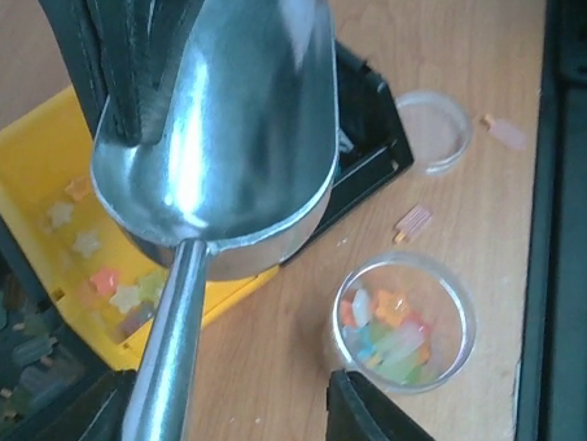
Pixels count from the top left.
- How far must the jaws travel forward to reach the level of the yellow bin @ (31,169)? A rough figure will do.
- Around 0.27 meters to go.
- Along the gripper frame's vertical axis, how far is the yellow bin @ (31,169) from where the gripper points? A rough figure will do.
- Move 0.05 meters down.
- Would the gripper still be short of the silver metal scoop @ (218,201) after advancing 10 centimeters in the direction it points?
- nope
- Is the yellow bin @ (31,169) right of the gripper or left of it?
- For the yellow bin @ (31,169), it's left.
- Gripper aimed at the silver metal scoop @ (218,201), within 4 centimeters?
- yep
